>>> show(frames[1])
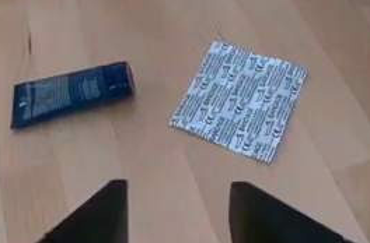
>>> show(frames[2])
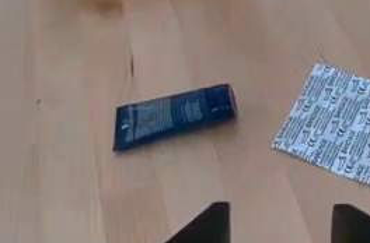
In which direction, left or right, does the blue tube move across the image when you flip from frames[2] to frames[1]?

Left.

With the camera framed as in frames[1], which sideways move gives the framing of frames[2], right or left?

Left.

